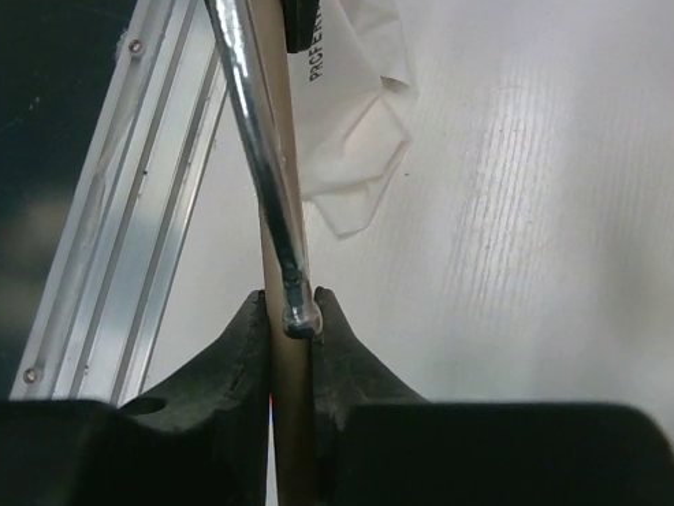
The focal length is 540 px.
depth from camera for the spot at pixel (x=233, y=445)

I'd estimate 2.7 inches.

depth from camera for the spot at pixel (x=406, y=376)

I'd estimate 13.1 inches.

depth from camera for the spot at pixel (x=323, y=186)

I'd estimate 13.9 inches.

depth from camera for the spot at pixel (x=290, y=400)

I'd estimate 4.5 inches.

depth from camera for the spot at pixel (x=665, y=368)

I'd estimate 12.5 inches.

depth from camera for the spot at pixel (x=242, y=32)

I'd estimate 3.7 inches.

